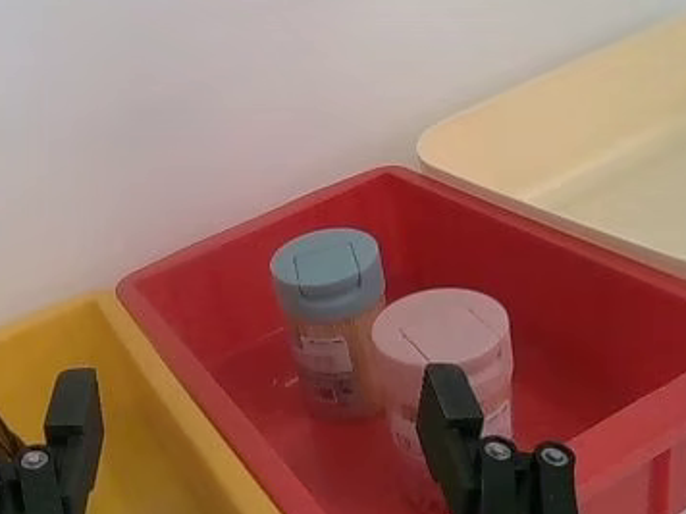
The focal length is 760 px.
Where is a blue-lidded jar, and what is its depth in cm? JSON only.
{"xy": [326, 272], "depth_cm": 33.1}
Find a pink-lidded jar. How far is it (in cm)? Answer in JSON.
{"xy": [448, 324], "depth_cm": 27.7}
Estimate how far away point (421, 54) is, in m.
0.507
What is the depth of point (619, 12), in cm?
56.7
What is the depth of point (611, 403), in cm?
32.2
